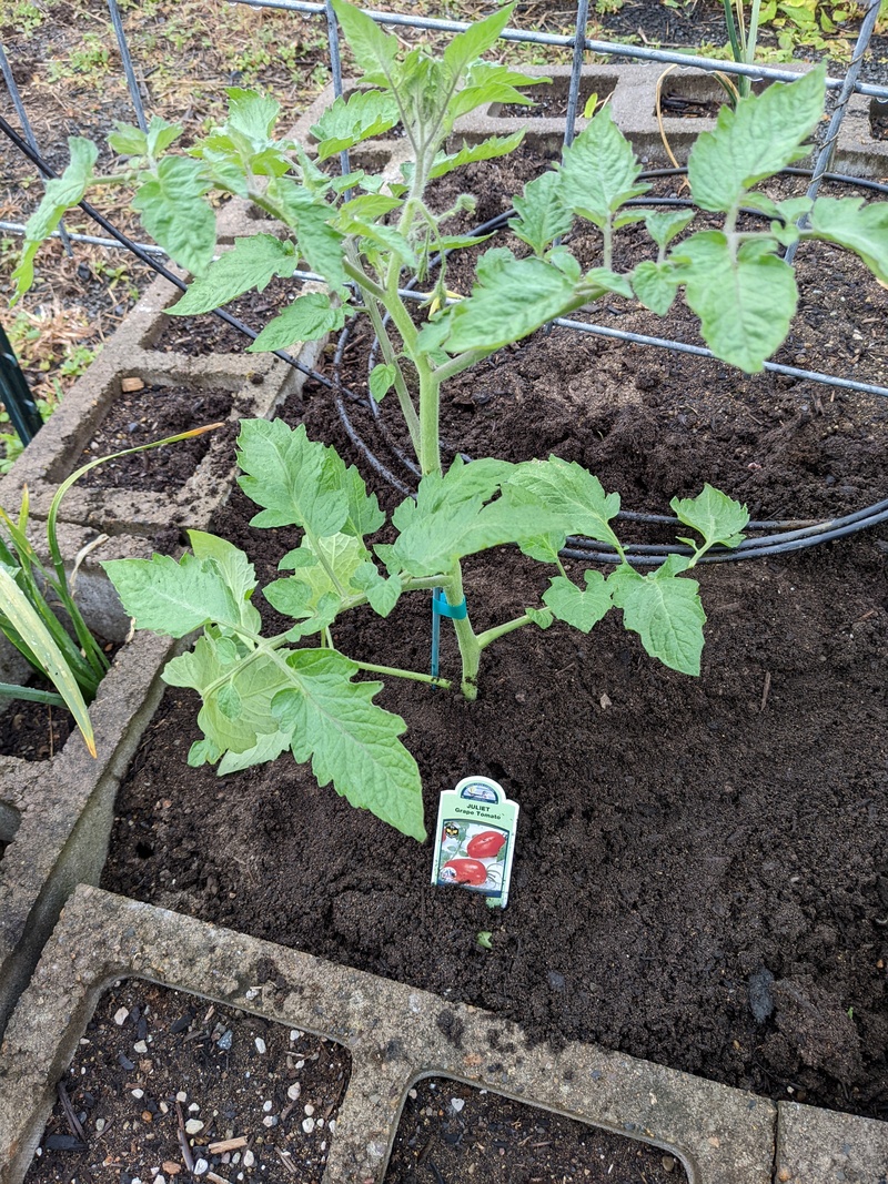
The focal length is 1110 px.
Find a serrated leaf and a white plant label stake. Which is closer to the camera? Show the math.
Serrated leaf: pixel (351, 738), depth: about 56.8 cm
White plant label stake: pixel (476, 838), depth: about 66.6 cm
Comparison: 56.8 < 66.6
Closer to the camera: serrated leaf
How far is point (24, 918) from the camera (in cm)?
67.7
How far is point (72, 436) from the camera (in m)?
0.920
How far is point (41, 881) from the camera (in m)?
0.689
